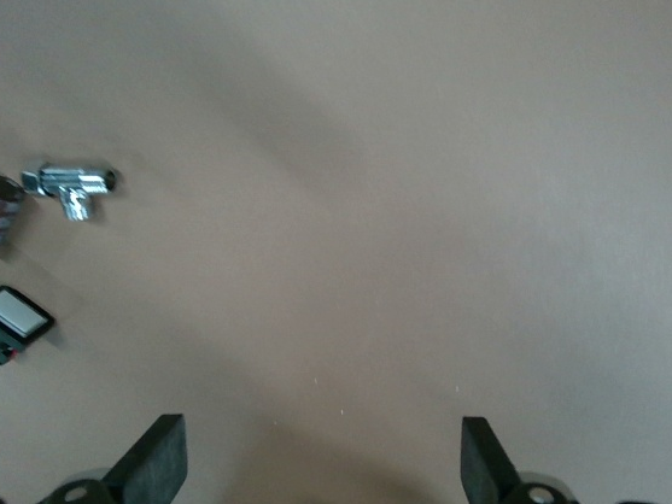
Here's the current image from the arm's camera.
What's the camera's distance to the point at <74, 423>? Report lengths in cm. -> In camera coordinates, the point at <74, 423> has a depth of 42.4cm.
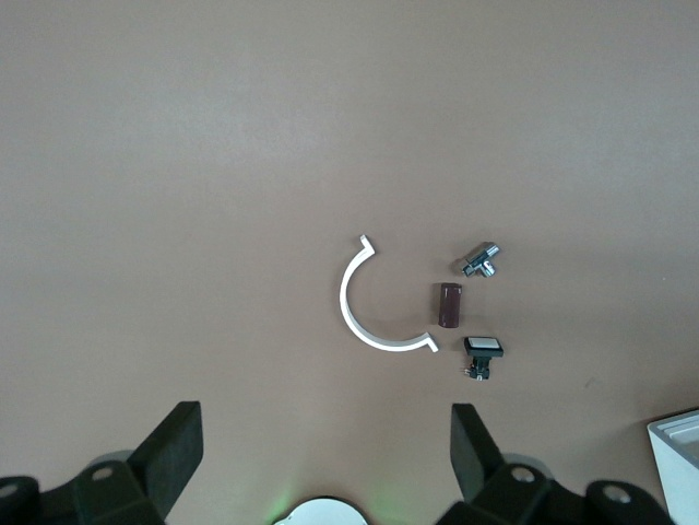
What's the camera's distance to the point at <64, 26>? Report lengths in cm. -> In camera coordinates, the point at <64, 26> has a depth of 57.3cm.
